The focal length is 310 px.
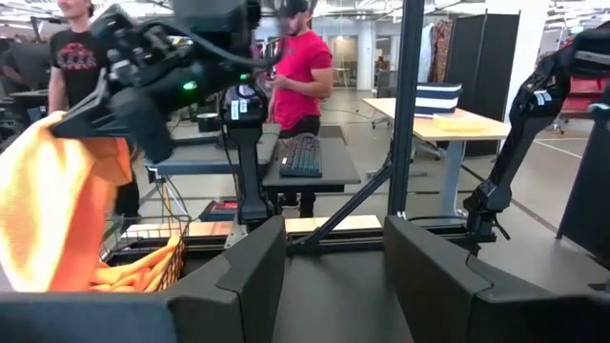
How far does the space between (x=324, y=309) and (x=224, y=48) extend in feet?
1.722

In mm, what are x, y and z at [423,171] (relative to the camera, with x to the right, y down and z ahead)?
(1454, -44, 3868)

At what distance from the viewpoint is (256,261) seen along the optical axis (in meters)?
0.070

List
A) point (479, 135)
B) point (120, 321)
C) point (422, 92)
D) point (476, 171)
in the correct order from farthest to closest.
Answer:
point (476, 171)
point (422, 92)
point (479, 135)
point (120, 321)

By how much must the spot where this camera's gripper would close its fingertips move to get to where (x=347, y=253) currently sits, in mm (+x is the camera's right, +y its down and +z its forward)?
(93, 187, 691)

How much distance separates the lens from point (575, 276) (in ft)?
6.682

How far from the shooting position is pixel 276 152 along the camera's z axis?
136.8cm

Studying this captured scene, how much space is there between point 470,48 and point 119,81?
4.473 meters

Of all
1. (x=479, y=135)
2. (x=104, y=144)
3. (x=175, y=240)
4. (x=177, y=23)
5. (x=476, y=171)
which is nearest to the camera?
(x=177, y=23)

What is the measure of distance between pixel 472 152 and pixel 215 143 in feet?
12.476

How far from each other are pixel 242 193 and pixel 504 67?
432.5 cm

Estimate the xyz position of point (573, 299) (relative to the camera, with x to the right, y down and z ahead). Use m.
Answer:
(0.034, 0.016, 0.039)

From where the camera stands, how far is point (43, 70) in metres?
3.426

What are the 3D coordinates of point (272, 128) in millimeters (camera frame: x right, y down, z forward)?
(-177, -230, 1536)

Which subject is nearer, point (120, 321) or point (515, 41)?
point (120, 321)

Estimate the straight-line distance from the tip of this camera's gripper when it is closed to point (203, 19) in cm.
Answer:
24.4

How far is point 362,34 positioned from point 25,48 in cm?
437.3

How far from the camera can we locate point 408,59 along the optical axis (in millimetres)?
657

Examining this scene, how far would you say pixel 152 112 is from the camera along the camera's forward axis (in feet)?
0.846

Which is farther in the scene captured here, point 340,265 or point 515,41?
point 515,41

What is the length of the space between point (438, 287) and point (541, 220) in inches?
134.23

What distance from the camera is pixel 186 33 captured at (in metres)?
0.291

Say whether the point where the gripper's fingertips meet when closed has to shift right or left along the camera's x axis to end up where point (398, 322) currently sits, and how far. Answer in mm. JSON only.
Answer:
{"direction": "right", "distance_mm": 165}

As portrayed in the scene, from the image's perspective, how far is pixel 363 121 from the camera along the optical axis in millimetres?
5645

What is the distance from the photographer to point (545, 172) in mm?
3821

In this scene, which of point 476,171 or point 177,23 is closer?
point 177,23

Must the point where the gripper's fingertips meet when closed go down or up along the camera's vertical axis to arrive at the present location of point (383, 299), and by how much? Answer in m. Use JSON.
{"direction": "down", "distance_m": 0.244}
